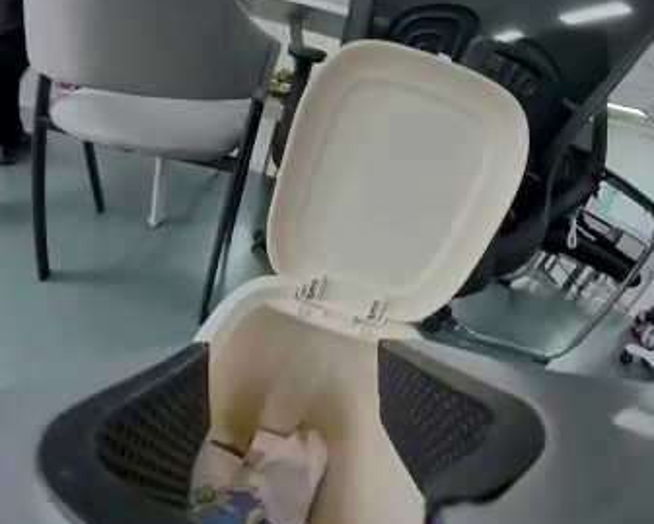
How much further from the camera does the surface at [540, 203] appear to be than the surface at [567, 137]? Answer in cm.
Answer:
6.5 centimetres.
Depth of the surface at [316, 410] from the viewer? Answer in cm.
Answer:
41.3 centimetres.
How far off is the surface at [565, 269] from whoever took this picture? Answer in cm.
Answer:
186.2 centimetres.
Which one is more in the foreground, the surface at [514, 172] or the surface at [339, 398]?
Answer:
The surface at [514, 172].
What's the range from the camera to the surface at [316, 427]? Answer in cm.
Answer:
43.6 centimetres.
